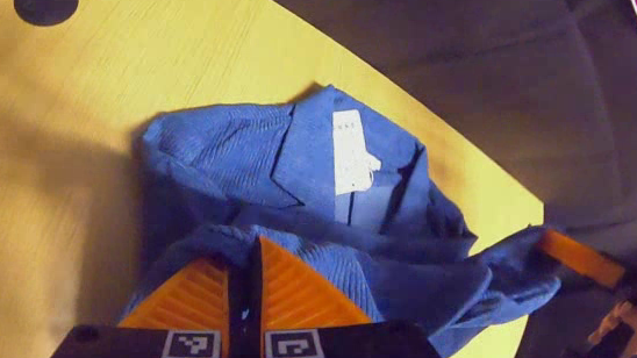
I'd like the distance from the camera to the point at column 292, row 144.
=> about 33.1cm
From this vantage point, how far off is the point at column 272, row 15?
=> about 34.3cm
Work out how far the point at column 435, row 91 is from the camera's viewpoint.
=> about 44.2cm
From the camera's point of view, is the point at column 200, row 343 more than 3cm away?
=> yes
